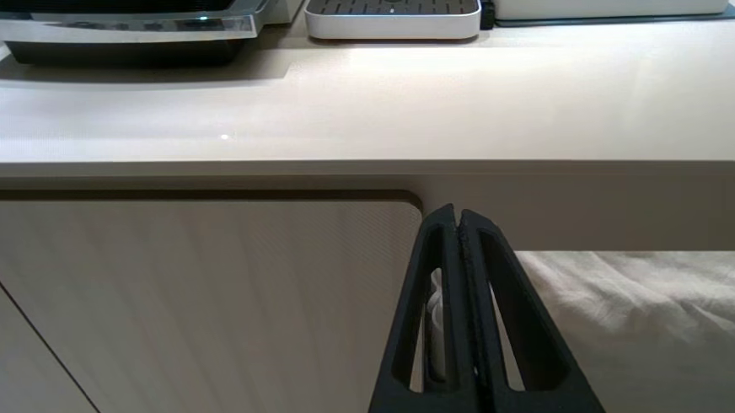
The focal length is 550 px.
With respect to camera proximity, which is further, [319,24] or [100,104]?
[319,24]

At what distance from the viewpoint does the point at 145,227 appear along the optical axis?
48.3cm

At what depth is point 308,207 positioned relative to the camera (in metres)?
0.458

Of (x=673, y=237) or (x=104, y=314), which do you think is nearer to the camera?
(x=673, y=237)

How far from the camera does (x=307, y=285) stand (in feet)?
1.701

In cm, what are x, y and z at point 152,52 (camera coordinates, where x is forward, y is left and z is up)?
(58.1, 21.4, 15.3)

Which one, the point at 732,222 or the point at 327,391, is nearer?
the point at 732,222

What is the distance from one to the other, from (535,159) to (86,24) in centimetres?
41.8

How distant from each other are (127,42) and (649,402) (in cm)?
79.1

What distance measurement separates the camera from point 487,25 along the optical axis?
2.054 feet

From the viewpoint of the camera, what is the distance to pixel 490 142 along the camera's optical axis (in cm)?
44.2

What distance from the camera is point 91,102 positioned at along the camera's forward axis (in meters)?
0.529

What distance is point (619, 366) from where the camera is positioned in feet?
2.394

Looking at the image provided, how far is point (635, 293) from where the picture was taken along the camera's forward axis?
71.6 centimetres

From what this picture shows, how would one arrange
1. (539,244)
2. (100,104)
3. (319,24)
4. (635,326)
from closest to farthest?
1. (539,244)
2. (100,104)
3. (319,24)
4. (635,326)

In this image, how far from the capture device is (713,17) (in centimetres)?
62.7

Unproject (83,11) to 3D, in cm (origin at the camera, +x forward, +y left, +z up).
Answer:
(55.8, 26.8, 18.4)

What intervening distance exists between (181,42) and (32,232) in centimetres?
22.3

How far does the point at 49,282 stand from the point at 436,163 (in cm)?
38.9

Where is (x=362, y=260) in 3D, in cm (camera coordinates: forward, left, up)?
(49.2, 0.4, -4.8)

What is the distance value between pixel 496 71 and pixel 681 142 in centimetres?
18.8

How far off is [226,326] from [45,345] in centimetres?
21.1

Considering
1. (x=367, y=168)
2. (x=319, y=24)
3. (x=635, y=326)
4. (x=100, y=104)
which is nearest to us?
(x=367, y=168)
